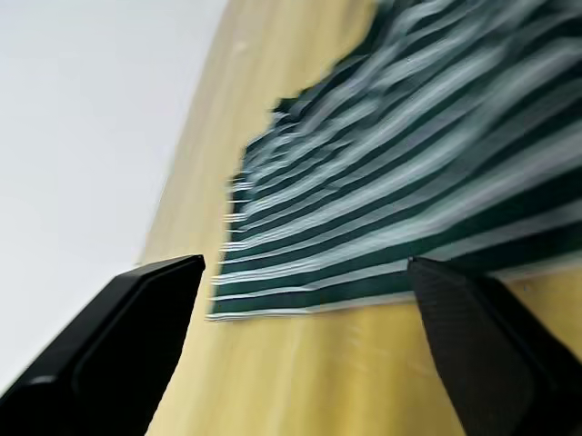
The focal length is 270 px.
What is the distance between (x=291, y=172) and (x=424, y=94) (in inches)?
4.93

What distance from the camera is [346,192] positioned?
19.8 cm

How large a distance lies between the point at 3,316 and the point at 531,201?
3.071ft

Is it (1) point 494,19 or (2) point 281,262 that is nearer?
(1) point 494,19

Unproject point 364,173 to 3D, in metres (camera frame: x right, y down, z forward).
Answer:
(0.048, -0.044, 0.192)

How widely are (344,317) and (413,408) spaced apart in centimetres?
5.5

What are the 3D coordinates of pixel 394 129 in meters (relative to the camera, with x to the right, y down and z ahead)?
(0.066, -0.072, 0.184)

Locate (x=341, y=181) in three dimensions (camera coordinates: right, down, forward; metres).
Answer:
(0.035, -0.042, 0.207)

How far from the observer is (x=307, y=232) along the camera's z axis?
0.710ft

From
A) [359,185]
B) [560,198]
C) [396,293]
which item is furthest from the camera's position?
[359,185]

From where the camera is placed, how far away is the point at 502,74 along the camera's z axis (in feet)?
0.465

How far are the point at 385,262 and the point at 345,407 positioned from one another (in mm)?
81

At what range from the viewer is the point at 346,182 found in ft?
0.662

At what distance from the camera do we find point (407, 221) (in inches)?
6.12

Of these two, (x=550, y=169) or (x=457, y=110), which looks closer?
(x=550, y=169)

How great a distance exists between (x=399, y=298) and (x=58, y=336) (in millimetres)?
136

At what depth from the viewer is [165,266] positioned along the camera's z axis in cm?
7.6

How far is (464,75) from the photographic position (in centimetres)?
15.9

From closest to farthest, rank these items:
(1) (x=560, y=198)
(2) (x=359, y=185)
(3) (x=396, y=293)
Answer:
(1) (x=560, y=198) → (3) (x=396, y=293) → (2) (x=359, y=185)

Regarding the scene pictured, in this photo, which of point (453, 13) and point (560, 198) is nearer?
point (560, 198)

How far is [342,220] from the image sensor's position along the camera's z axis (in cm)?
19.3

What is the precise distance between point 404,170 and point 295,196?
0.335 feet

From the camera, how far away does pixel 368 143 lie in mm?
198
